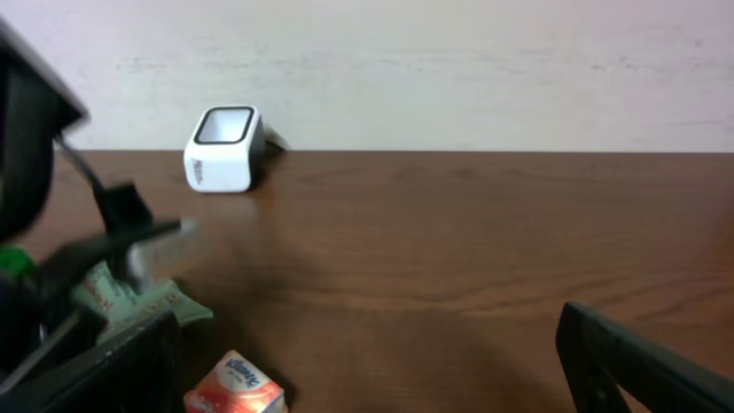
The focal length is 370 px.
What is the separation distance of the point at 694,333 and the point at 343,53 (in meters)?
0.495

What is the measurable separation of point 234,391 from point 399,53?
0.466m

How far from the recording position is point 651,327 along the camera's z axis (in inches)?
11.49

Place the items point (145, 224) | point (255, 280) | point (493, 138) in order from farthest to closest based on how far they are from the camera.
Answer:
point (493, 138) > point (255, 280) > point (145, 224)

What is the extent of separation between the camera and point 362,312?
1.039 feet

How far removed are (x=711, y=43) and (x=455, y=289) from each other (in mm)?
493

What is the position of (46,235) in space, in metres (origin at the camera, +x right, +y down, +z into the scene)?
(-0.370, 0.036, 0.430)

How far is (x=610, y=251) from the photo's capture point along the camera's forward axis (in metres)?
0.373

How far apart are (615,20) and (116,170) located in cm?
74.7

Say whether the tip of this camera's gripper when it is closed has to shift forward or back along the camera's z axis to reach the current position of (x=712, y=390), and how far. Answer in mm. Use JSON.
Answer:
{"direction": "back", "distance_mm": 38}

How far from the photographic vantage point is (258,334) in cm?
30.0

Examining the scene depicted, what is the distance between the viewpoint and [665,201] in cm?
44.8

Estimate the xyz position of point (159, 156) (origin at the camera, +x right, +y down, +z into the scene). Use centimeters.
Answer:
(-34.0, -8.1, 61.8)

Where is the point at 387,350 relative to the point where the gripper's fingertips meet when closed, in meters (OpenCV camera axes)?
(0.018, 0.076, 0.188)

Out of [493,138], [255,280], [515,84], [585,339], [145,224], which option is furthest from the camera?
[493,138]

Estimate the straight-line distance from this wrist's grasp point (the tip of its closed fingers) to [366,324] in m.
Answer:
0.220

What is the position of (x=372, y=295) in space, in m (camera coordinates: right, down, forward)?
(0.008, 0.081, 0.333)

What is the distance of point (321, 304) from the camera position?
32.6 cm

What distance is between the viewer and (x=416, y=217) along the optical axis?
437mm

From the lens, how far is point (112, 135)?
0.639 meters

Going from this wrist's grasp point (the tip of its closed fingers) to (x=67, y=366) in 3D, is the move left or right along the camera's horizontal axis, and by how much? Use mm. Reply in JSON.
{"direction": "left", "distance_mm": 53}

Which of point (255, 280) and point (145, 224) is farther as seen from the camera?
point (255, 280)

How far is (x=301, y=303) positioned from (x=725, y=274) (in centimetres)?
38.9

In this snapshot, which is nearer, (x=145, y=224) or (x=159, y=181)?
(x=145, y=224)

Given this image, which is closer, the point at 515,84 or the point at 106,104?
the point at 515,84

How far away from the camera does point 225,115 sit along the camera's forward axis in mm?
523

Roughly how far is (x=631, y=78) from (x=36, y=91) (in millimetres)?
636
